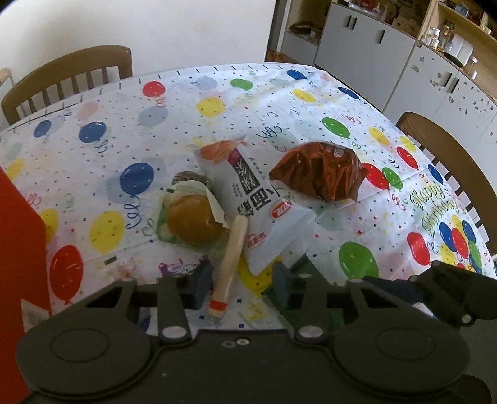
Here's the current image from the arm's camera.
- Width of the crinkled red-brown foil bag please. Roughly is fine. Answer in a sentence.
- To fit around the crinkled red-brown foil bag, the fingers should spread 56 mm.
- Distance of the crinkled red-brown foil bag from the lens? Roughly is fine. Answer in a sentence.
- In camera coordinates, the crinkled red-brown foil bag has a depth of 199 mm.
